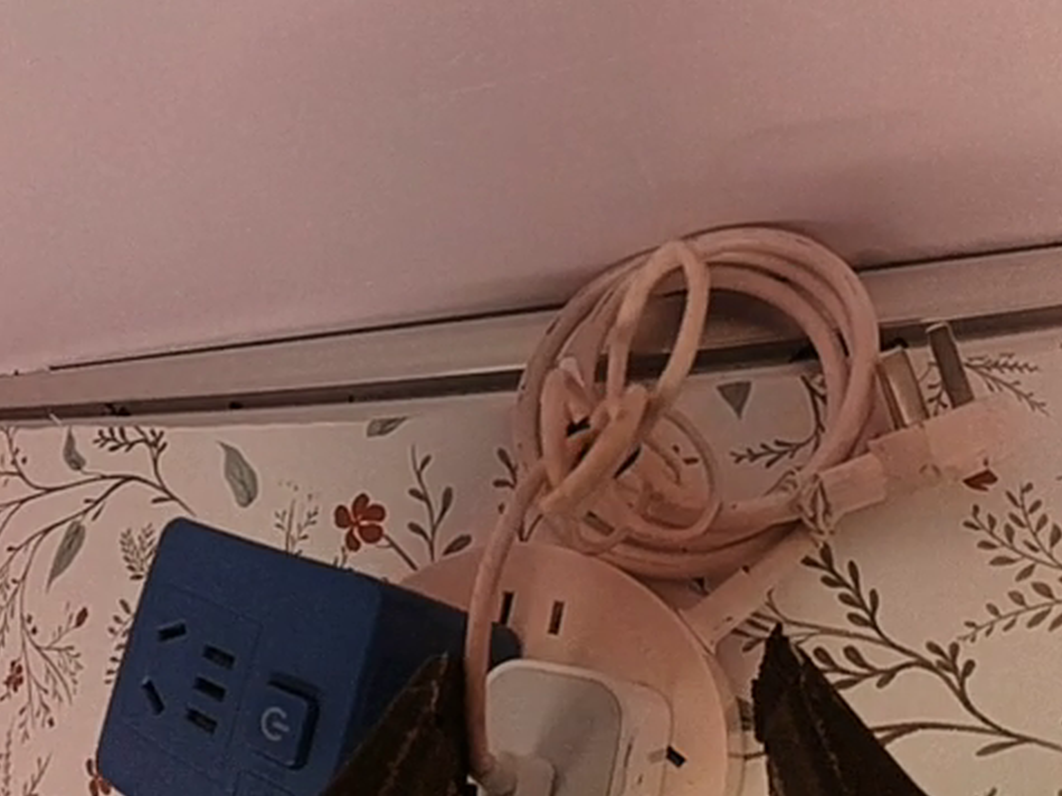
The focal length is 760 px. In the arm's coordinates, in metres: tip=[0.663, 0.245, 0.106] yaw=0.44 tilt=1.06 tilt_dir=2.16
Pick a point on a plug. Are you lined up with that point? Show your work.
Plug: at (269, 656)
Spot straight below the gripper: (692, 706)
Error right in the picture ≈ -0.062 m
Error up in the picture ≈ 0.004 m
Picture right, in the arm's axes = (cos(yaw), sin(yaw)) = (cos(0.44), sin(0.44)) = (0.905, 0.426)
Picture up, in the arm's axes = (-sin(yaw), cos(yaw)) = (-0.426, 0.905)
Move = error right × picture right + error up × picture up = -0.062 × (0.905, 0.426) + 0.004 × (-0.426, 0.905) = (-0.058, -0.023) m
Goal = tip + move = (0.663, 0.245) + (-0.058, -0.023) = (0.605, 0.222) m
Length of the move = √((-0.058)² + (-0.023)²) = 0.062 m
Lined up (within 0.02 m)? 0.062 ≥ 0.02, so no
